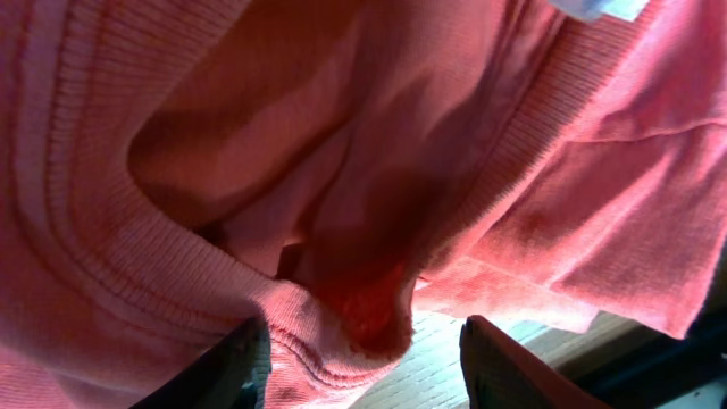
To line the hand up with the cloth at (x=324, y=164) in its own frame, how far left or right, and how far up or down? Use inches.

Left by 0.4 in, up by 1.7 in

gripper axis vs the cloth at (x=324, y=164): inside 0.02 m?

Nope

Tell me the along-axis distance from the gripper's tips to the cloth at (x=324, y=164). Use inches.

0.5 in

